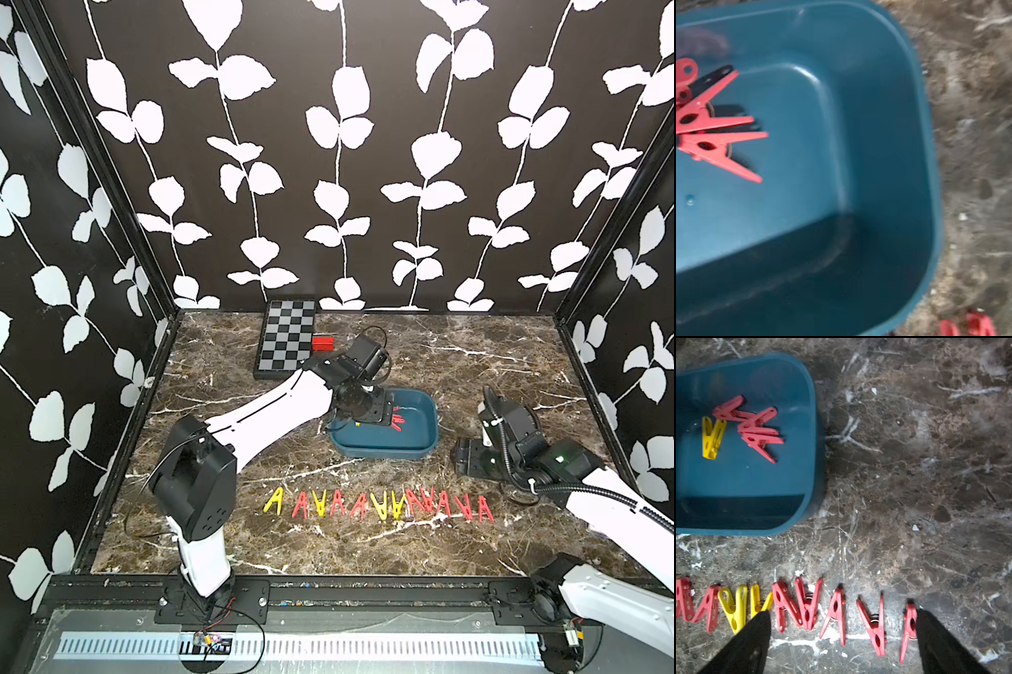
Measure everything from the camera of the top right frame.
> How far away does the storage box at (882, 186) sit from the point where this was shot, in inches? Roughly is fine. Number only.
9
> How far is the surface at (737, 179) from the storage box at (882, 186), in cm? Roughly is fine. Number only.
9
